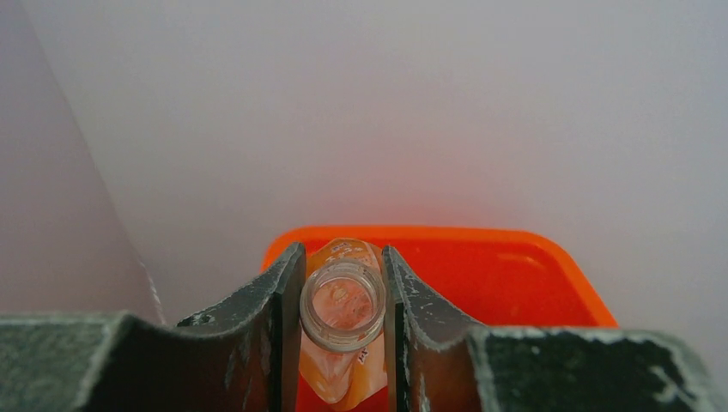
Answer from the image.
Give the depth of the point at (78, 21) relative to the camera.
34.6 cm, roughly.
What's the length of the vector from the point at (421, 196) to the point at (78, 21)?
Estimated: 38.1 cm.
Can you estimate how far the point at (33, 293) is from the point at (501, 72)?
Best guess: 50.9 cm.
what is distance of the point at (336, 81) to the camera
It's about 35.6 cm away.
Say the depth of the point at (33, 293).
The point at (33, 293) sits about 37.2 cm away.
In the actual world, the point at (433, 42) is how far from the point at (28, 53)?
About 37.8 cm.
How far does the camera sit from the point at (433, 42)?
Close to 32.9 cm.
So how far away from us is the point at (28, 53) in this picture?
Roughly 34.5 cm from the viewpoint.
